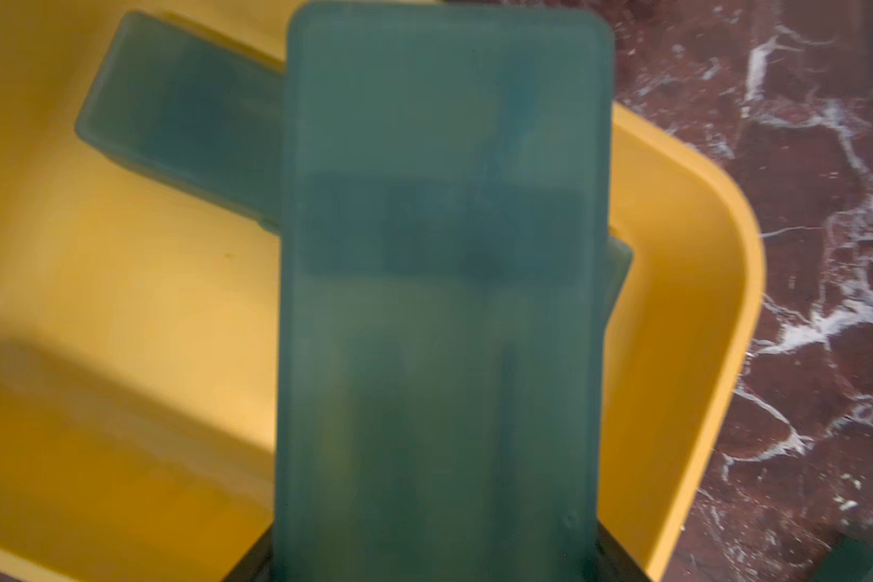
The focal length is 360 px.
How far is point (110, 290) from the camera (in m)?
0.195
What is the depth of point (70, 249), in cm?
19.3
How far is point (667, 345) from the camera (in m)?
0.180
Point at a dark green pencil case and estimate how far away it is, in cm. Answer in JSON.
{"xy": [442, 274], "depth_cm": 7.5}
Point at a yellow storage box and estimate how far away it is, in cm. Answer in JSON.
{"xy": [705, 308], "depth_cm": 16.6}
